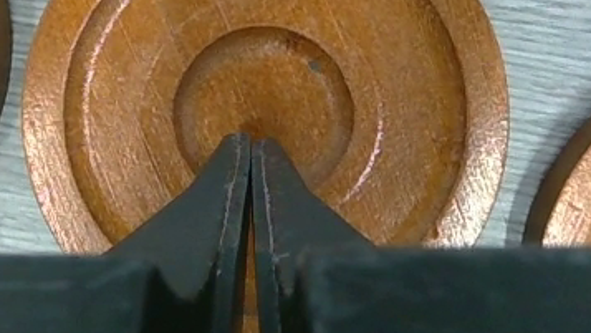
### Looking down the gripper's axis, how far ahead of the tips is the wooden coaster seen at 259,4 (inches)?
0.9

